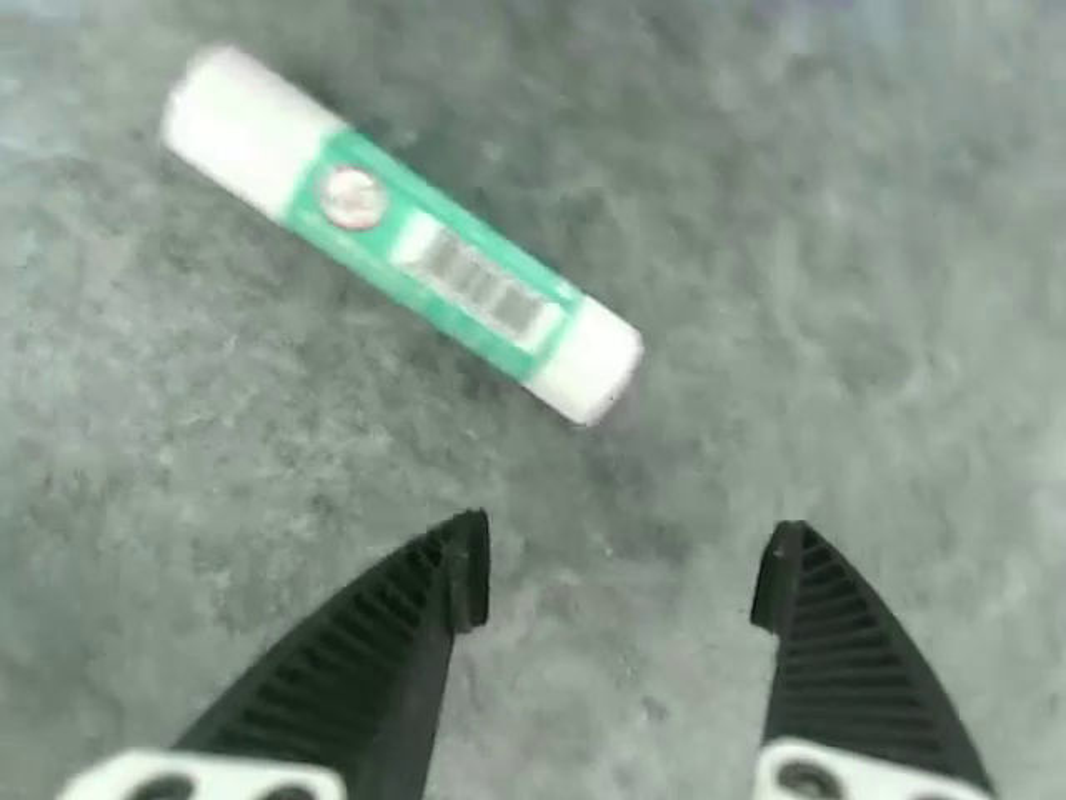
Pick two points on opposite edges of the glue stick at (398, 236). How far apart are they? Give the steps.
True size ~ 1.8 cm
Edges: (368, 279), (432, 188)
Apparent size = sqrt((432 - 368)**2 + (279 - 188)**2) = 111 px
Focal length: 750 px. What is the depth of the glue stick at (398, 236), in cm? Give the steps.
Depth = focal length * true size / apparent size = 750 * 1.8 / 111 = 12.2 cm
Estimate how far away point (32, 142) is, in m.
0.130
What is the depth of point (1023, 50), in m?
0.131
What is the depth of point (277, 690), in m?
0.087
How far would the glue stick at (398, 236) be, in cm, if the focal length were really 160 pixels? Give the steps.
Depth = focal length * true size / apparent size = 160 * 1.8 / 111 = 2.6 cm
